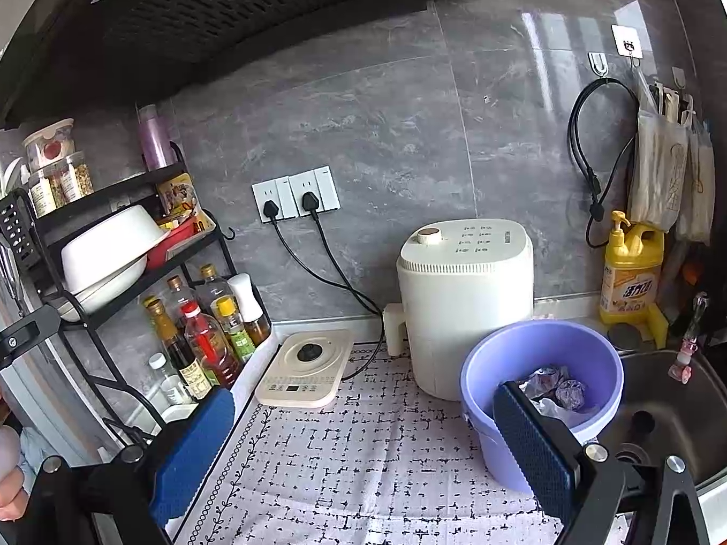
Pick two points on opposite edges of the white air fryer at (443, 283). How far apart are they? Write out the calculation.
Real size ≈ 17.8 cm
Edge pixels: (402, 247), (496, 329)
Apparent size = √((496 - 402)² + (329 - 247)²) = 125 px
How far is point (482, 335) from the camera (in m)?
0.427
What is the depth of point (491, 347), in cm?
39.8
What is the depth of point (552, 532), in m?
0.270
